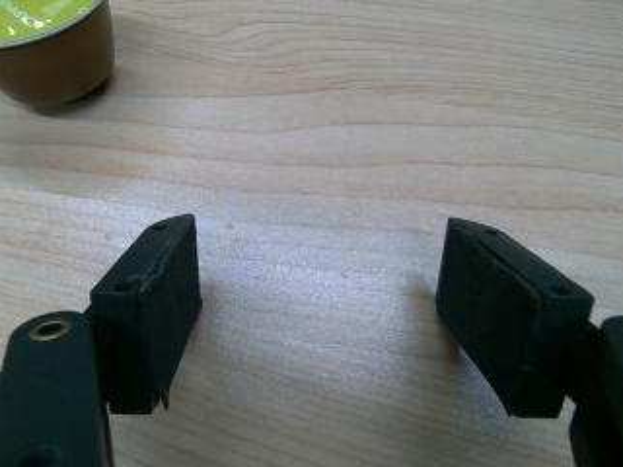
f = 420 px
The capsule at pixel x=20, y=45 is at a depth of 98 millimeters.
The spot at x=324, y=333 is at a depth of 104 millimeters.
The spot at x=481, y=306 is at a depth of 79 millimeters.
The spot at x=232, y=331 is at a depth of 102 millimeters.
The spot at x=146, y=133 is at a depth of 130 millimeters.
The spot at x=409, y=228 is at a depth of 120 millimeters.
